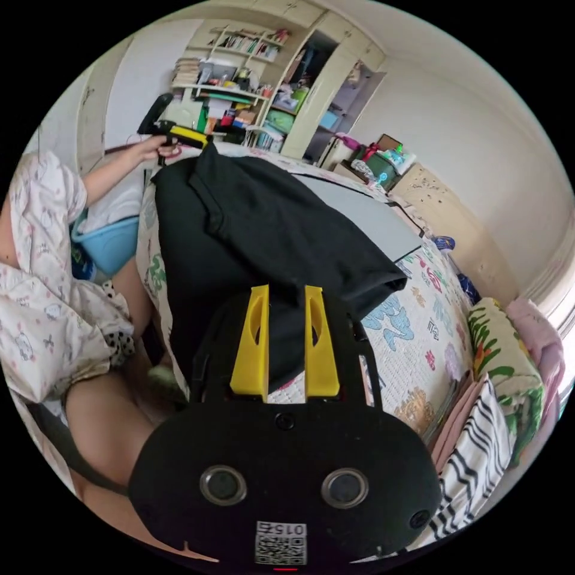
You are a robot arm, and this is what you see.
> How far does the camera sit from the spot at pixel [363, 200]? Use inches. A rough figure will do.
42 in.
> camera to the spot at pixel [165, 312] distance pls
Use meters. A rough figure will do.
Around 0.31 m.
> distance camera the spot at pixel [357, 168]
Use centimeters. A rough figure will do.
Roughly 217 cm.
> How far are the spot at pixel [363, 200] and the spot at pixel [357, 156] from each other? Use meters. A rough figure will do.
I'd say 2.29 m.
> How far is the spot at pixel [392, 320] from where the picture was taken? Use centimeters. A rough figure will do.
I'd estimate 42 cm.
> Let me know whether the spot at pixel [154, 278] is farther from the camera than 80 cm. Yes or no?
No
